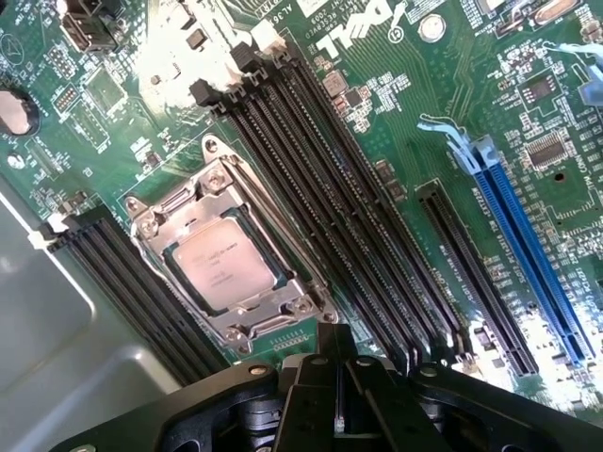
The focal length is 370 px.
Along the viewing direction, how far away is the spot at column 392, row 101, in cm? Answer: 13.1 centimetres
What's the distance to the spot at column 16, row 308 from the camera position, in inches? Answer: 7.0 inches
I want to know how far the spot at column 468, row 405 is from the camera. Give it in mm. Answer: 84 millimetres
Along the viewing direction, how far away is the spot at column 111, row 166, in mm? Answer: 175 millimetres
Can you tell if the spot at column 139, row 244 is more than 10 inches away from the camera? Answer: no
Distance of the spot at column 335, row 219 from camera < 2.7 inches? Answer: no
